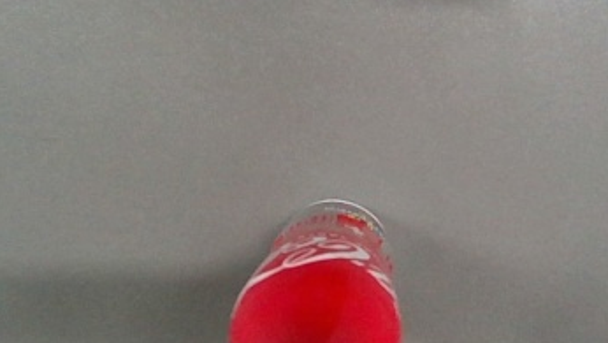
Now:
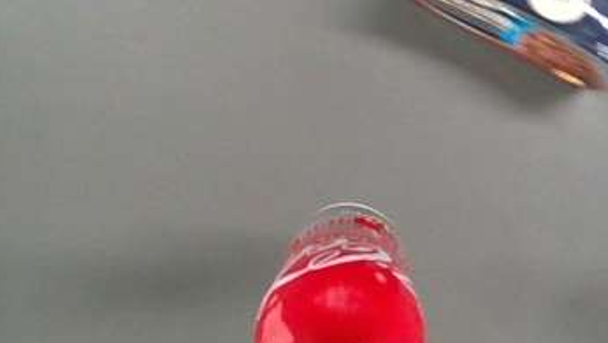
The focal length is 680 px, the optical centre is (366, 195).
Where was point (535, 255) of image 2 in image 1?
[484, 238]
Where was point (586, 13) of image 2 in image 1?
out of view
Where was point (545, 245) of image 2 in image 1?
[501, 218]
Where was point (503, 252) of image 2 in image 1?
[429, 237]
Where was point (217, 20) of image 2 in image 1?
out of view
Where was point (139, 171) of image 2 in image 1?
out of view
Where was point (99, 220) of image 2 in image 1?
out of view
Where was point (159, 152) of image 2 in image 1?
out of view
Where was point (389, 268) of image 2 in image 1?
moved
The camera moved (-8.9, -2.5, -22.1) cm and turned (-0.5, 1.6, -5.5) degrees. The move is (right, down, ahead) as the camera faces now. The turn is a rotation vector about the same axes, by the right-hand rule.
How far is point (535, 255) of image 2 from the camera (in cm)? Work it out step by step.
Same point in image 1: (484, 238)
Lens distortion: small
Without the rotation = (484, 238) rotated by (0.5, -1.6, 5.5) degrees = (460, 242)
Disparity in x = 460 - 535 = -75 px
Pixels from centre = 460 - 366 = 94 px
Depth = (focal length · move right - pixels from centre · move ahead) / disparity = (680 · (-8.9) - 94 · (-22.1)) / (-75) = (-6052 - (-2077.4)) / (-75) = -3974.6 / (-75) = 53.0 cm
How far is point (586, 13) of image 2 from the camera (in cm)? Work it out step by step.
Same point in image 1: out of view, so can't triangulate
Depth by eye ≈ 38.3 cm
